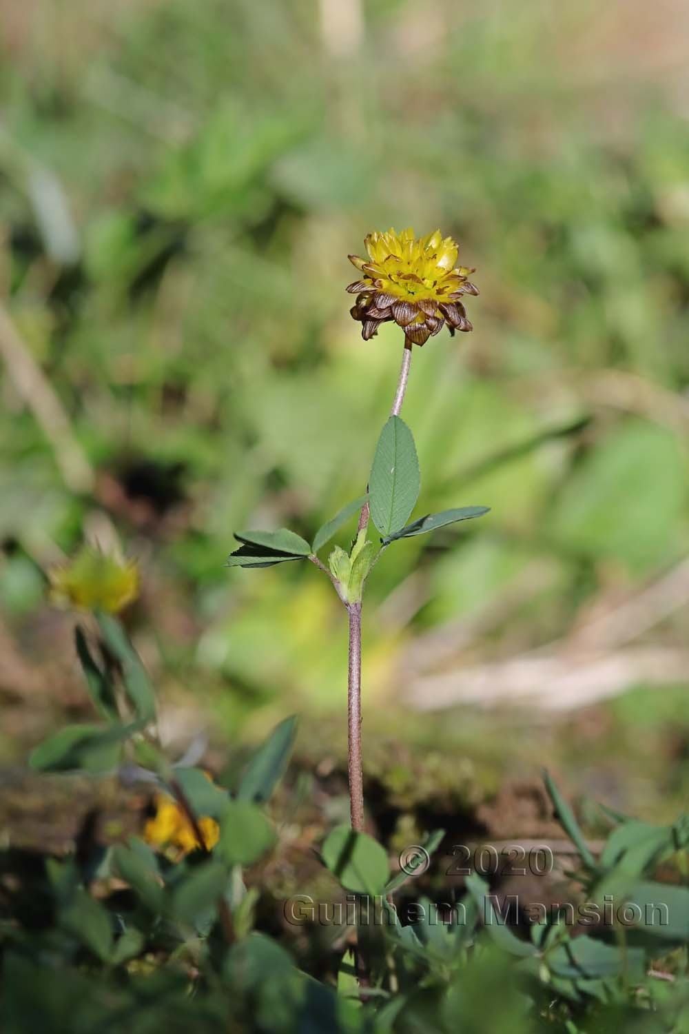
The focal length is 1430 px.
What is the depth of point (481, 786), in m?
0.230
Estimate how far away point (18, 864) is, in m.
0.214
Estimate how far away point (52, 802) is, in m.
0.239
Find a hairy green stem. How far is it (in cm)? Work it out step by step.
Location: (355, 644)
Opposite edges: (351, 826), (405, 338)
Size in the image = √((405 − 351)² + (826 − 338)²) = 491 px
Real size ≈ 5.9 cm
Distance = focal length × real size ÷ size in the image = 1430 × 5.9 ÷ 491 = 17.2 cm
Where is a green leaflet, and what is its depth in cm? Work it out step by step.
Location: (393, 478)
Opposite edges: (388, 535), (399, 417)
Size in the image = √((399 − 388)² + (535 − 417)²) = 119 px
Real size ≈ 1.4 cm
Distance = focal length × real size ÷ size in the image = 1430 × 1.4 ÷ 119 = 16.8 cm
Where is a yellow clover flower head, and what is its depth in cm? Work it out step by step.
Location: (411, 285)
Opposite edges: (350, 262), (476, 294)
Size in the image = √((476 − 350)² + (294 − 262)²) = 130 px
Real size ≈ 1.6 cm
Distance = focal length × real size ÷ size in the image = 1430 × 1.6 ÷ 130 = 17.6 cm
